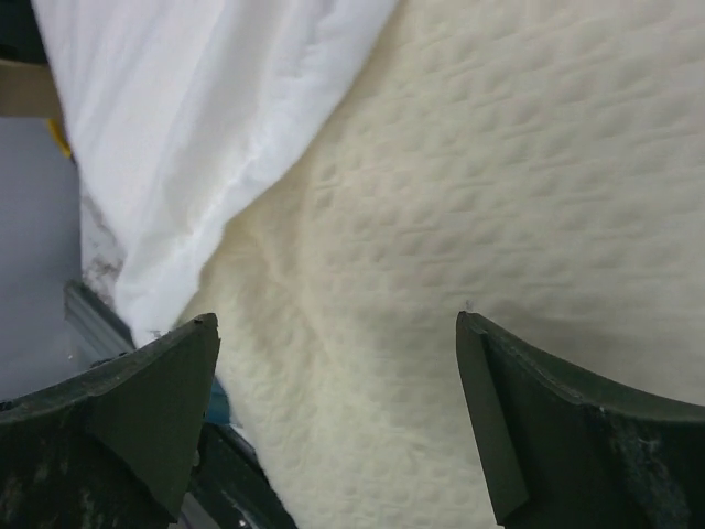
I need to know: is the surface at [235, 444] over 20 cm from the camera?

yes

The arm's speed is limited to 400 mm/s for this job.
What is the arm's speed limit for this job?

400 mm/s

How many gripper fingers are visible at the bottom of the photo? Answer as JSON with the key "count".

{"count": 2}

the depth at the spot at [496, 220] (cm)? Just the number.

15.6

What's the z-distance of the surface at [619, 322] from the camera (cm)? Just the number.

13.8

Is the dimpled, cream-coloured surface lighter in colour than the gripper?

Yes, the dimpled surface is lighter than the gripper.

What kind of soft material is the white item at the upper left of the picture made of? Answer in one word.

Fabric

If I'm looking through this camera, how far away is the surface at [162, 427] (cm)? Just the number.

10.4

